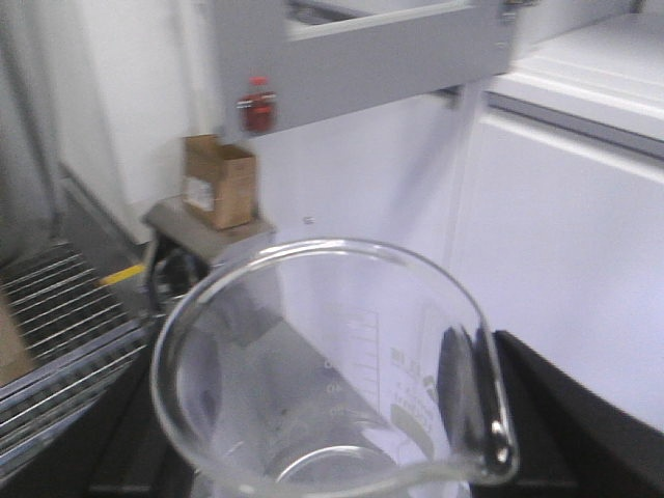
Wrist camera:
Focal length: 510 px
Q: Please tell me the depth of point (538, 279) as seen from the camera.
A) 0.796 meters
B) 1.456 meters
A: A
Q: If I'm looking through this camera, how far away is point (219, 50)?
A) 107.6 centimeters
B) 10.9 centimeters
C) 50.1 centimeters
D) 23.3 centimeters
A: C
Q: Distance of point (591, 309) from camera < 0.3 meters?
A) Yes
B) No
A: B
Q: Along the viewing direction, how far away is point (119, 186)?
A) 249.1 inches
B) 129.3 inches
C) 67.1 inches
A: C
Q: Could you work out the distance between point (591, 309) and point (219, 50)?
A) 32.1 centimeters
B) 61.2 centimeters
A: B
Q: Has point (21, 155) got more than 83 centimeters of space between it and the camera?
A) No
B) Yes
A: B
